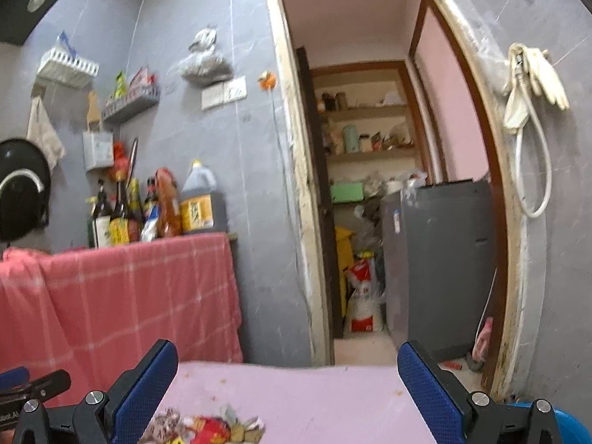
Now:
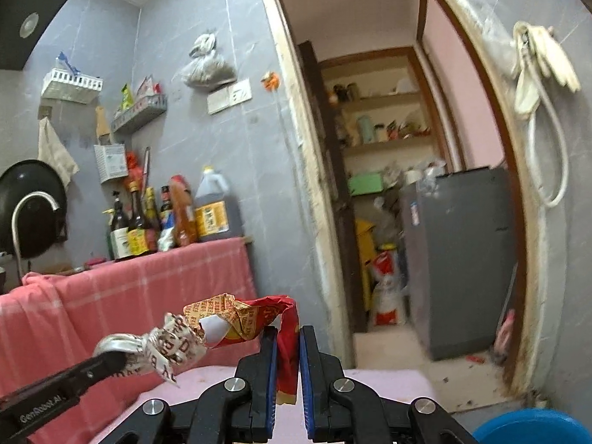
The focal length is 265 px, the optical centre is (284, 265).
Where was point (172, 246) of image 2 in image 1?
[155, 237]
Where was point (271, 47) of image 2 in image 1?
[271, 48]
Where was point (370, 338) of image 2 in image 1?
[347, 344]
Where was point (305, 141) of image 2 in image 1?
[296, 142]
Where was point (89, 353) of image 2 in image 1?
[69, 339]
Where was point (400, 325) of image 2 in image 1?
[376, 332]
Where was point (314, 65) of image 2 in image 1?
[307, 71]
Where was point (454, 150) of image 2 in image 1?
[437, 163]
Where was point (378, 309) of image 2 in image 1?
[354, 316]
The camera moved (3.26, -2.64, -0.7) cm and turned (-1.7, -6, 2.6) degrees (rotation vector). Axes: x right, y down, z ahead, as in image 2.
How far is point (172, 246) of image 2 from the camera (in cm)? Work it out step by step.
In image 1: (155, 237)
Lens distortion: too large to triangulate
Depth by eye ≈ 76.7 cm
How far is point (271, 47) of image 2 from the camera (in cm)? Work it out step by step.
In image 1: (271, 48)
Lens distortion: too large to triangulate
Depth by eye ≈ 68.1 cm
